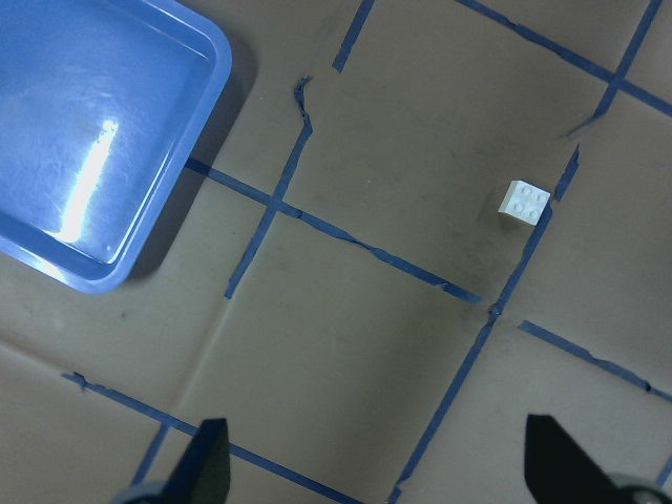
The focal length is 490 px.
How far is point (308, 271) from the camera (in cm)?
46.5
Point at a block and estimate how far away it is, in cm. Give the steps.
Pixel: (526, 200)
Endpoints: (506, 194), (542, 210)
Size in the image = √((542 - 506)² + (210 - 194)²) = 39 px
Physical size ≈ 3.5 cm
Distance from the camera = focal length × physical size / size in the image = 490 × 3.5 / 39 = 44.0 cm
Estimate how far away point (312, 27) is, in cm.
44.0
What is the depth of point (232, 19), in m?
0.438
